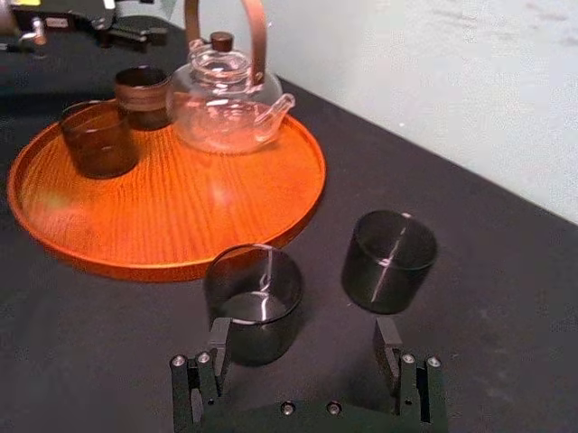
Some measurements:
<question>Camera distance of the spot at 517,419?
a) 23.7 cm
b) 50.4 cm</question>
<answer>a</answer>
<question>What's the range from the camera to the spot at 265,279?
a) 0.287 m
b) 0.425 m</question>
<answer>a</answer>
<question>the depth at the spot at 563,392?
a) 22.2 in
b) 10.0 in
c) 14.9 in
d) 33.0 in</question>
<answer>b</answer>
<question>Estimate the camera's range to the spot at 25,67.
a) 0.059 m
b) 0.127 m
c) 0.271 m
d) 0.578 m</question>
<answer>d</answer>
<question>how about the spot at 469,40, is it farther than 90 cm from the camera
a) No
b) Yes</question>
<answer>a</answer>
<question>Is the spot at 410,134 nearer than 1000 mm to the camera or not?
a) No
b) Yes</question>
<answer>b</answer>
